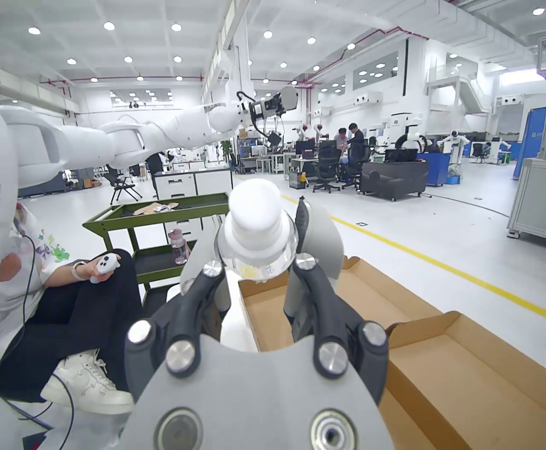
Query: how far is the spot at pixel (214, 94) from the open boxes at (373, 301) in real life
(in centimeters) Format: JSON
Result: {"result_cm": 737}
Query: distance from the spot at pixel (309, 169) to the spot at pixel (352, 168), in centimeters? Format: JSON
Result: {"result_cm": 93}
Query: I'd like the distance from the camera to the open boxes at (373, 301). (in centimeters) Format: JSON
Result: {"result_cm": 55}
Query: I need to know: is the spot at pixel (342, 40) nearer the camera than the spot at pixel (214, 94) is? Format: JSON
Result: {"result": true}
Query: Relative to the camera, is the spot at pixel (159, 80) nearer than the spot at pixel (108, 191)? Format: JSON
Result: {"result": false}
